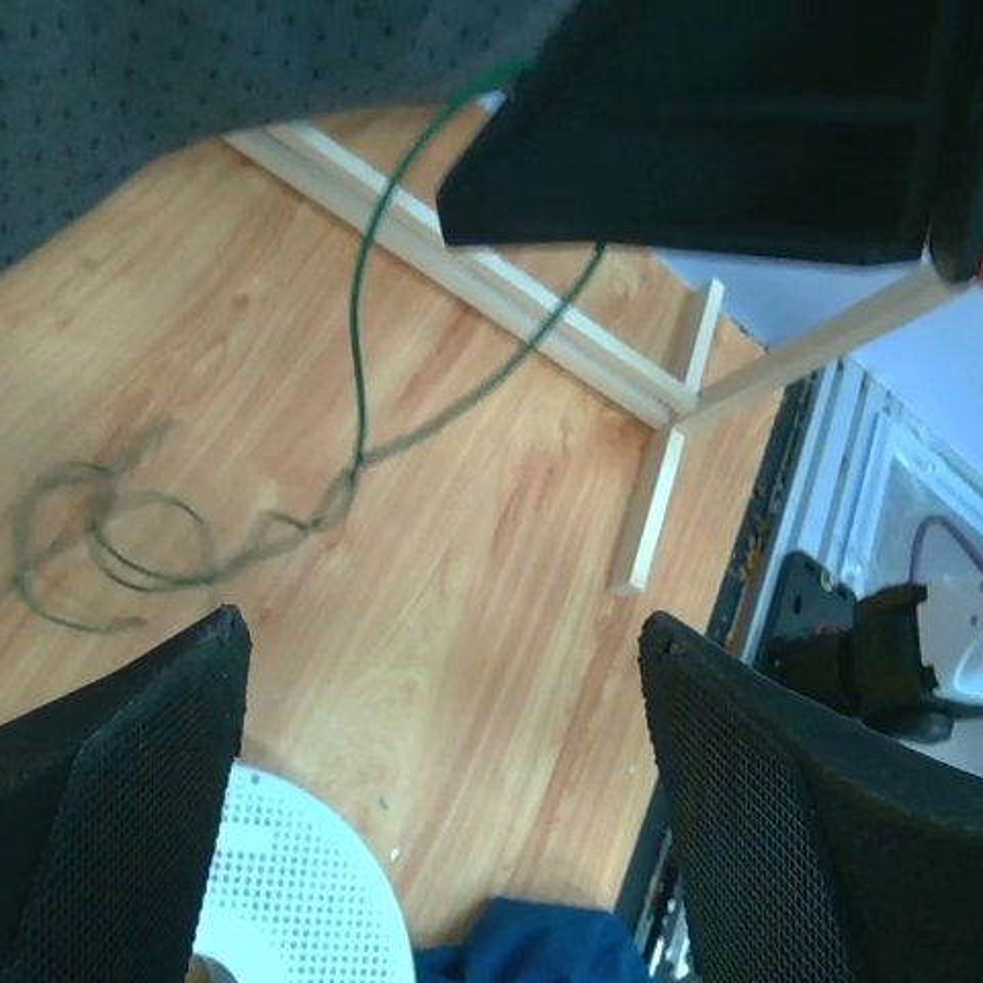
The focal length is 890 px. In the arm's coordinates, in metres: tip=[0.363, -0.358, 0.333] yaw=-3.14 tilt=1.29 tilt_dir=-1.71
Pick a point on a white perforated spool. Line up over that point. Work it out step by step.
White perforated spool: at (302, 912)
Spot straight below the gripper: (154, 761)
Error right in the image ≈ 0.059 m
Error up in the image ≈ -0.062 m
Image right, in the arm's axes = (cos(yaw), sin(yaw)) = (cos(-3.14), sin(-3.14)) = (-1.000, -0.002)
Image up, in the arm's axes = (-sin(yaw), cos(yaw)) = (0.002, -1.000)
Move = error right × image right + error up × image up = 0.059 × (-1.000, -0.002) + (-0.062) × (0.002, -1.000) = (-0.059, 0.062) m
Goal = tip + move = (0.363, -0.358) + (-0.059, 0.062) = (0.304, -0.296) m
Distance to move = √((-0.059)² + 0.062²) = 0.086 m
Lined up to begin with (within 0.02 m)? 0.086 ≥ 0.02, so no
